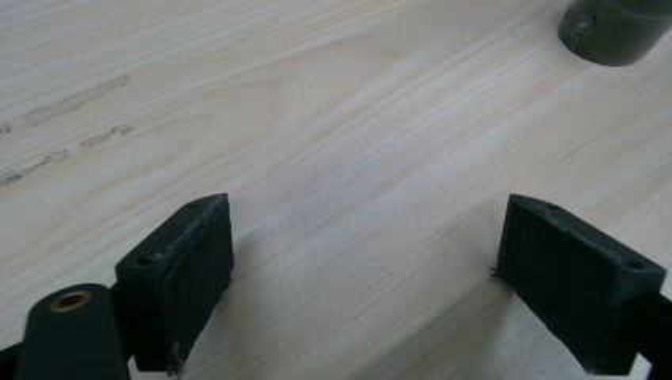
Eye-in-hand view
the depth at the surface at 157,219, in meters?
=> 0.112 meters
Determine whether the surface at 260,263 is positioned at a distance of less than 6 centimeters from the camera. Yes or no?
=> No
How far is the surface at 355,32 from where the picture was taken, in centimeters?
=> 15.4 centimeters
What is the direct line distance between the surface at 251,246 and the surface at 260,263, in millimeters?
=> 7 millimeters
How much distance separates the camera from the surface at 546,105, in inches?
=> 5.3 inches
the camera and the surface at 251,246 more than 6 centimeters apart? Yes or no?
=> Yes
